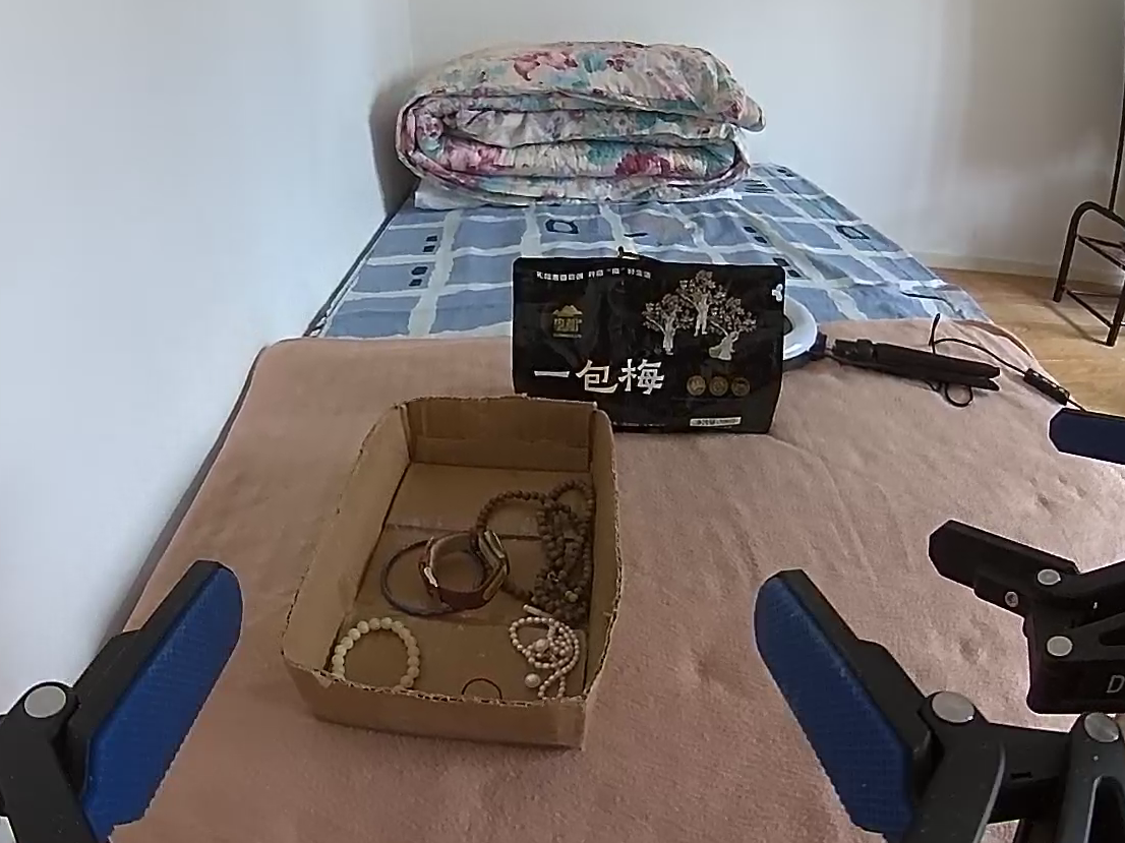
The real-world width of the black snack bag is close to 6in.
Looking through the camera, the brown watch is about 17in away.
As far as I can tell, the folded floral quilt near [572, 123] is 45in from the camera.
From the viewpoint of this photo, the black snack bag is 21in away.
